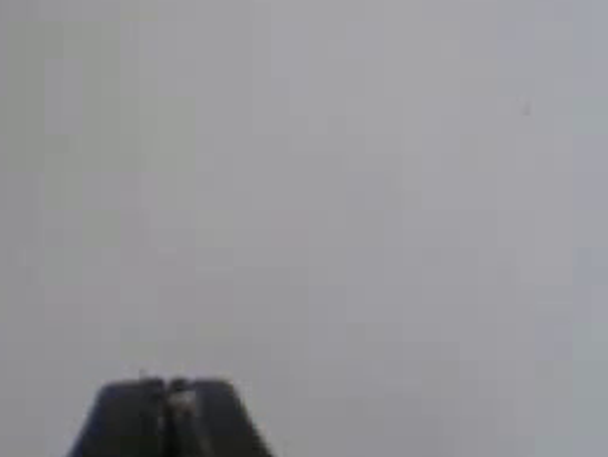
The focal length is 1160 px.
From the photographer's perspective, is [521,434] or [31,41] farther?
[521,434]

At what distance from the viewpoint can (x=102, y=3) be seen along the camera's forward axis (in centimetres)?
57.3

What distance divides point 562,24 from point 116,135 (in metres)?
0.237

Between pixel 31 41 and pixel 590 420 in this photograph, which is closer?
pixel 31 41

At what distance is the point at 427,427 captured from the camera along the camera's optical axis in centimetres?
68.0

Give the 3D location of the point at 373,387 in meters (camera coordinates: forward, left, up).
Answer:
(0.666, -0.038, -0.088)

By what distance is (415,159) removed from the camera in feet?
2.066

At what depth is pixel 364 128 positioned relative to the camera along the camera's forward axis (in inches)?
24.38

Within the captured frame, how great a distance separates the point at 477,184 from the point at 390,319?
88 millimetres

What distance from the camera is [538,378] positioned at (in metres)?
0.681

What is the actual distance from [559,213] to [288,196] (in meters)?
0.148

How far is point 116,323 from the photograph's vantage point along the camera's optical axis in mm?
624

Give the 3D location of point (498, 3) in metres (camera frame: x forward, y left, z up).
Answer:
(0.608, -0.099, 0.116)

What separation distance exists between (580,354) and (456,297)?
0.080 m

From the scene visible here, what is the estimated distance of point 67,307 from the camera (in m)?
0.615

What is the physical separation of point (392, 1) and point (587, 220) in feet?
0.543

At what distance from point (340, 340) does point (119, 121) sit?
17.5cm

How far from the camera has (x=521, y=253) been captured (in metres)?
0.657

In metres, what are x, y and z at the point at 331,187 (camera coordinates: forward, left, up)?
(0.627, -0.014, 0.022)

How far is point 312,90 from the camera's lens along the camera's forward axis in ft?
1.993
